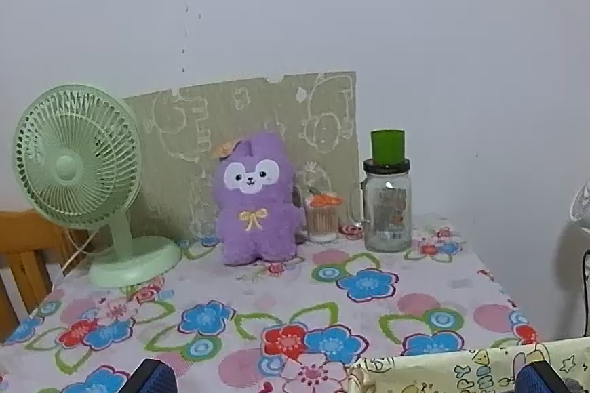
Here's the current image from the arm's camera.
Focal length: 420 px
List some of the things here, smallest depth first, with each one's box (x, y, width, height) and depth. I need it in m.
1. green desk fan: [13, 85, 168, 203], 0.469 m
2. glass jar: [361, 159, 51, 94], 0.620 m
3. purple plush toy: [212, 131, 92, 135], 0.629 m

